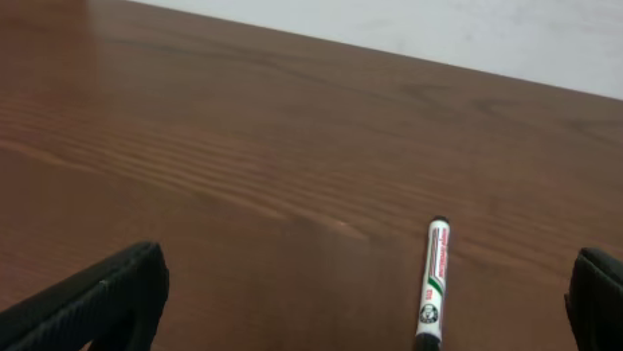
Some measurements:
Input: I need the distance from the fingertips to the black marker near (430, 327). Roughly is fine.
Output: 19 centimetres
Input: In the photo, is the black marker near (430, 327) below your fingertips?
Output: yes
